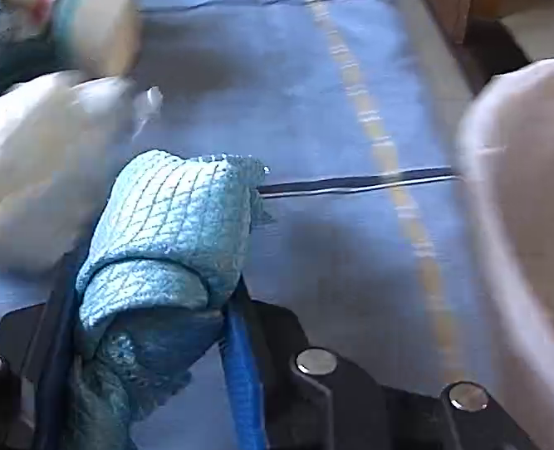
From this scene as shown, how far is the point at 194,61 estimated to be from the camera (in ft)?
0.877

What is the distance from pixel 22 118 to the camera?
150 millimetres

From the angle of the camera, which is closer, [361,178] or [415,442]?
[415,442]

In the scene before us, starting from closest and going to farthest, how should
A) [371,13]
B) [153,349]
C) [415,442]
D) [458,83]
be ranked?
[415,442], [153,349], [371,13], [458,83]

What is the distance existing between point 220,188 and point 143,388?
48 mm

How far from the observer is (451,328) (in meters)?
0.169

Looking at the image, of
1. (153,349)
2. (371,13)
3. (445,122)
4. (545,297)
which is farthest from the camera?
(545,297)

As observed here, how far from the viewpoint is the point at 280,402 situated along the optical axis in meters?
0.079

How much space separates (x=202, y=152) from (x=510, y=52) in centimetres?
131.1

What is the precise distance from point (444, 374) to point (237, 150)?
0.127 metres

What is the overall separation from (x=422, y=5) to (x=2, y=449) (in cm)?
159.1

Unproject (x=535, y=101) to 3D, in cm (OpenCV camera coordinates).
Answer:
(17.5, -7.1, 30.1)

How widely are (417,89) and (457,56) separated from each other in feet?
3.614

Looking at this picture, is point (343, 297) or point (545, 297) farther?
point (545, 297)

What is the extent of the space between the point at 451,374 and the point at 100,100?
15.3cm

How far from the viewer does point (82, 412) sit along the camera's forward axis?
0.291ft

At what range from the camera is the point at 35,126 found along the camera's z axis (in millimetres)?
152

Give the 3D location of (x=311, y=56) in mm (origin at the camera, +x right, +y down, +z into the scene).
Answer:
(21, -92, 275)

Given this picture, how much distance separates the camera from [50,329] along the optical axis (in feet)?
0.283

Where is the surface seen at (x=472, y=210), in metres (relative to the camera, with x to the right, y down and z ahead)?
(0.086, -0.003, 0.212)

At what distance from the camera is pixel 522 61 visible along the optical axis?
1.229m

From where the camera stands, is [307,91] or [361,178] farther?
[307,91]

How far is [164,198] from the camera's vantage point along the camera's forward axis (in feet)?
0.372
